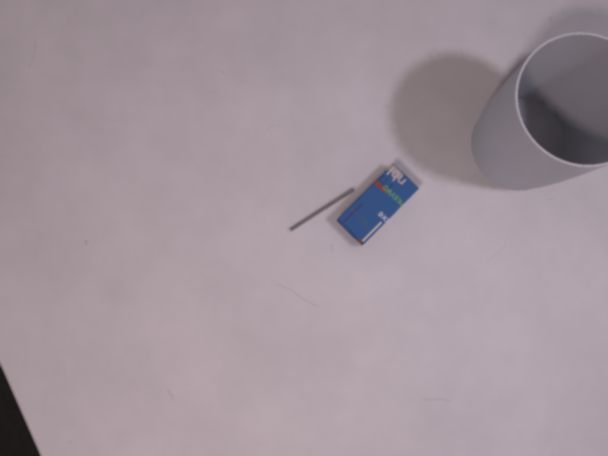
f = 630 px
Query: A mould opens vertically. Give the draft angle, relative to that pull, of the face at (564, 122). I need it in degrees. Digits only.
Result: 6
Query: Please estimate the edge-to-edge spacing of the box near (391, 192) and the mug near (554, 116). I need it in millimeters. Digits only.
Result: 48
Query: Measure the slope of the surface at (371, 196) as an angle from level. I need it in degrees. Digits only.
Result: 0
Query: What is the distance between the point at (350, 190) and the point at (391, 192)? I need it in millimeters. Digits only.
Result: 31
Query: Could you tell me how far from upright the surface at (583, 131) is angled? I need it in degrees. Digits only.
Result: 4
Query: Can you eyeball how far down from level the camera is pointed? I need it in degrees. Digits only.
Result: 83
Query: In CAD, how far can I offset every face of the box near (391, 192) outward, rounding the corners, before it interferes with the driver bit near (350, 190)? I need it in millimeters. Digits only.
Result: 6
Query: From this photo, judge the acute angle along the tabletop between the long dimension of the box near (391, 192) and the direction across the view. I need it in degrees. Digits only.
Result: 45
